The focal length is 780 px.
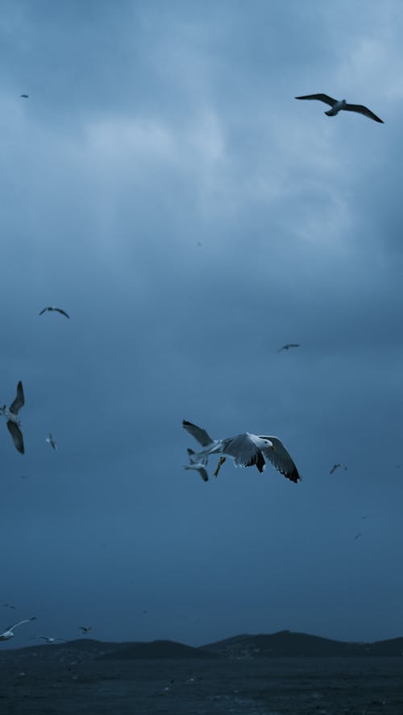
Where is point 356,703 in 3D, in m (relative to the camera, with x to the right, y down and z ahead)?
(15.04, 33.56, 76.06)

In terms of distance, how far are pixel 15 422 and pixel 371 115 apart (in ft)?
51.8

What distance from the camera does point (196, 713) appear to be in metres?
70.4

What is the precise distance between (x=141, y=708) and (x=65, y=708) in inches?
298

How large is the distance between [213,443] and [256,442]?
4.65ft

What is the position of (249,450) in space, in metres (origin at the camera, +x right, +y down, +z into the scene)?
(1.12, 2.17, 18.31)

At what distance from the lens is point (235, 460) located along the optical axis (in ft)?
58.3

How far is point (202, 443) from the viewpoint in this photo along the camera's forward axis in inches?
837

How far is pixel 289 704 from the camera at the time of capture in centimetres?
7706

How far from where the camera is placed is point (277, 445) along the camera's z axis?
21.0 m

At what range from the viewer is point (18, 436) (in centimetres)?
2811

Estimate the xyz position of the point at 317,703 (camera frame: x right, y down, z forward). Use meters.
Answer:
(11.34, 33.94, 76.94)

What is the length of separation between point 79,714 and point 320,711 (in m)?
22.3

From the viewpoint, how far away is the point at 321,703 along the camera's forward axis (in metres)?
76.9

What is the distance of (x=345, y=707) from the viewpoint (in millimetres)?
71125

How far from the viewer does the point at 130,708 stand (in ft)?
259
